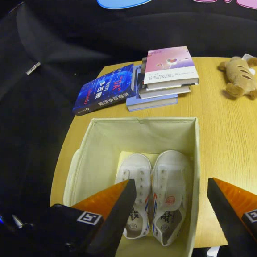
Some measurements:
nearer the camera? the blue book at pixel (104, 88) or the point at (218, 142) -> the point at (218, 142)
Give me the direct distance from the storage box at pixel (93, 146) to the brown plush toy at pixel (240, 76). Report lengths in millimeters. -> about 465 mm
Of the brown plush toy at pixel (240, 76) and the storage box at pixel (93, 146), which has the smaller depth? -> the storage box
Could you check which is nearer to the camera, the point at (79, 36) or the point at (237, 30)? -> the point at (237, 30)
For my depth test, please say which of the point at (94, 124) and the point at (48, 144) is the farther object. -> the point at (48, 144)
Let me know the depth of the point at (193, 36). Report lengths in millimeters. -> about 492 mm
how far away is the point at (190, 53) from the camera in this shot
Report lengths in millimeters. -> about 586 mm
